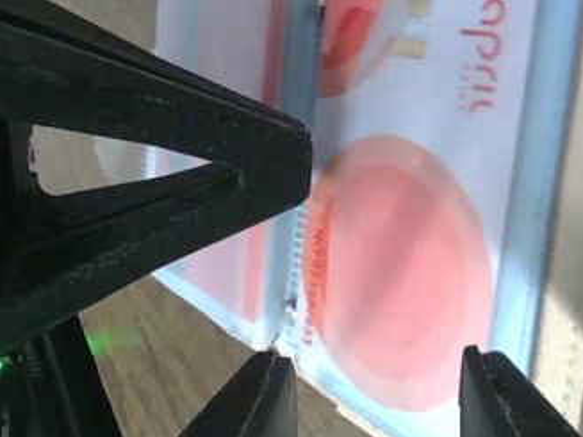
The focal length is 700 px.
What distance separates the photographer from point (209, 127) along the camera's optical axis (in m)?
0.129

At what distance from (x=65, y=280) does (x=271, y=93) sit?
0.062m

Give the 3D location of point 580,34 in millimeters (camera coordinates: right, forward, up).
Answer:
(44, 100, 28)

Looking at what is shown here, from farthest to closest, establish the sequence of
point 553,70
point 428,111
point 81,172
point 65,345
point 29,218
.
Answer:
point 65,345 → point 81,172 → point 29,218 → point 428,111 → point 553,70

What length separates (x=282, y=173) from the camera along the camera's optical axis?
0.457 feet

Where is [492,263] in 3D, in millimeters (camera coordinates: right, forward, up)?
(34, 117, -8)

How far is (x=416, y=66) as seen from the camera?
0.127m

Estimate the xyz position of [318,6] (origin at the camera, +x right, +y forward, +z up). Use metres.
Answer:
(0.006, 0.148, 0.046)

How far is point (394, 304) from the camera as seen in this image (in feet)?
0.449

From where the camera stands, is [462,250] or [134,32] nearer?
[462,250]

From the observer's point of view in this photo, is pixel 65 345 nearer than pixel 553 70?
No

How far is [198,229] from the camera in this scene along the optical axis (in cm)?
13.9

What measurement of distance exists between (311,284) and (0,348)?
62 millimetres

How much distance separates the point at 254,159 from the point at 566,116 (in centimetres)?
5.9

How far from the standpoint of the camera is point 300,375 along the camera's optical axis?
168mm

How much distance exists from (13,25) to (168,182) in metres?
0.044

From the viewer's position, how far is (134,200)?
0.147 metres

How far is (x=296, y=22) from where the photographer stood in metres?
0.154

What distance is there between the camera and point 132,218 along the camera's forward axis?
0.142 meters

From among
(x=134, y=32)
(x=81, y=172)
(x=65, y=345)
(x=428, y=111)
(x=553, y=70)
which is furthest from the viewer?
(x=65, y=345)

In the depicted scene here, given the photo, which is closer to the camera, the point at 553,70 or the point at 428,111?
the point at 553,70

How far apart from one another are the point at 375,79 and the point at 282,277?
5.5 cm
